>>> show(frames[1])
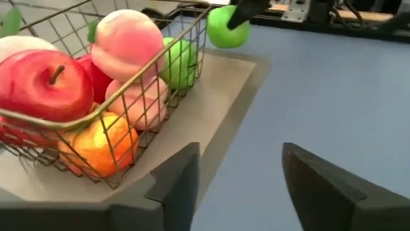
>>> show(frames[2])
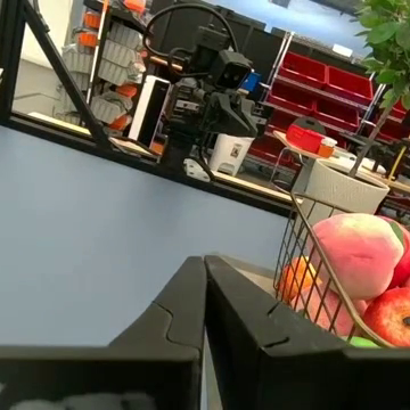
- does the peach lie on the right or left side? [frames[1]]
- left
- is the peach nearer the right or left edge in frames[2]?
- right
